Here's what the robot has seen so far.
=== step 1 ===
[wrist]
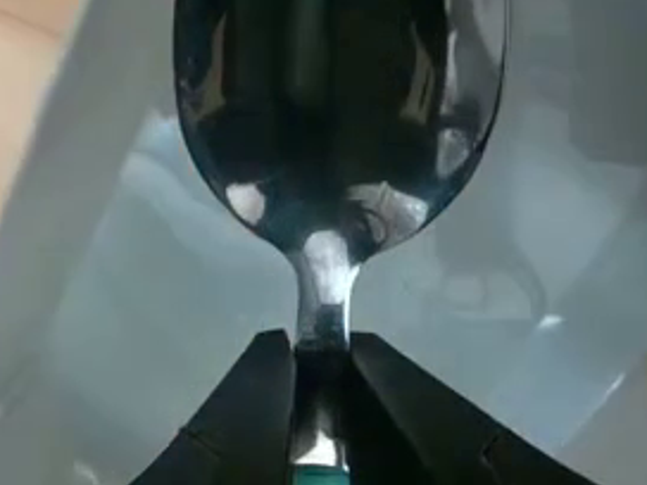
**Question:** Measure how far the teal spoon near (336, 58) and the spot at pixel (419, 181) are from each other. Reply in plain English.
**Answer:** The distance from the teal spoon near (336, 58) to the spot at pixel (419, 181) is 0.7 inches.

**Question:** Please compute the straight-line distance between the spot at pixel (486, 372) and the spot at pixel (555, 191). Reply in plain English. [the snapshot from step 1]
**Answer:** distance from the spot at pixel (486, 372) to the spot at pixel (555, 191) is roughly 1.8 inches

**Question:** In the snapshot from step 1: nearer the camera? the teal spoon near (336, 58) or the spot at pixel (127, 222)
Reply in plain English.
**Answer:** Between the teal spoon near (336, 58) and the spot at pixel (127, 222), the one closer to the camera is the teal spoon near (336, 58).

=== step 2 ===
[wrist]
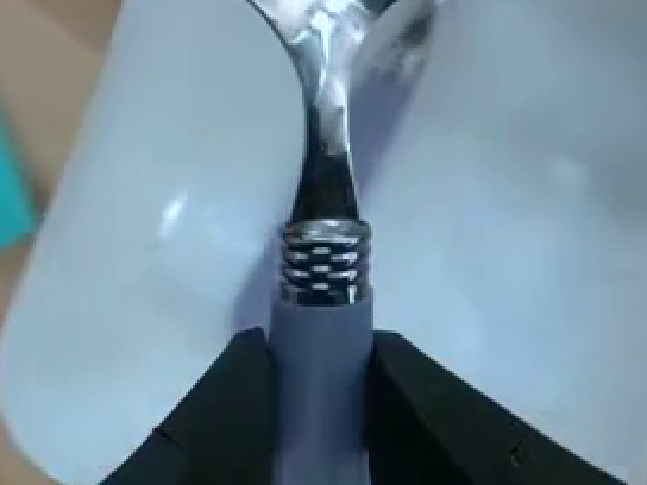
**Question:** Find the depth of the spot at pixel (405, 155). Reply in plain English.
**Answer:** Seen from the camera, the spot at pixel (405, 155) lies at a depth of 8.4 inches.

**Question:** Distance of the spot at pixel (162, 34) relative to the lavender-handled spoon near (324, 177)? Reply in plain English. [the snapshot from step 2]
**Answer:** The estimated distance from the spot at pixel (162, 34) to the lavender-handled spoon near (324, 177) is 5.4 inches.

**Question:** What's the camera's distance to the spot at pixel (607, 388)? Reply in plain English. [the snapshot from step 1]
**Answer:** The estimated depth of the spot at pixel (607, 388) from the camera is 7.1 inches.

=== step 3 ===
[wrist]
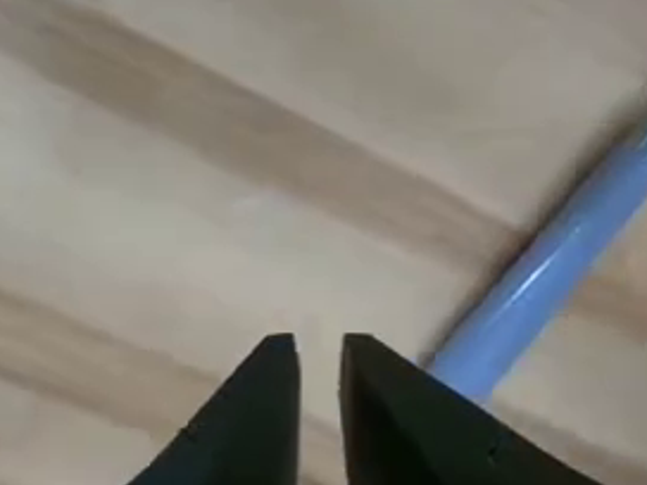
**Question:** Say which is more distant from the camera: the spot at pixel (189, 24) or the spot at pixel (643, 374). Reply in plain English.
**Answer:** In terms of distance to the camera, between the spot at pixel (189, 24) and the spot at pixel (643, 374) the larger belongs to the spot at pixel (643, 374).

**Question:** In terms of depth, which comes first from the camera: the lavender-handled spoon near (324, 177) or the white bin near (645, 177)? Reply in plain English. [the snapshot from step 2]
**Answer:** From the camera's viewpoint, the closer of the lavender-handled spoon near (324, 177) and the white bin near (645, 177) is the lavender-handled spoon.

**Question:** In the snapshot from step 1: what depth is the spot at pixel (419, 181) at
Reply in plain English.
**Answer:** From the lens, the spot at pixel (419, 181) is about 3.8 inches away.

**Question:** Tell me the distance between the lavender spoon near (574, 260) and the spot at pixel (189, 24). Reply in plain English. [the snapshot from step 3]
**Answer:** The vector from the lavender spoon near (574, 260) to the spot at pixel (189, 24) has a length of 4.2 inches.

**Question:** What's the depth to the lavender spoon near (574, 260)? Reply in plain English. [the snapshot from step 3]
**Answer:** The depth of the lavender spoon near (574, 260) is 7.6 inches.

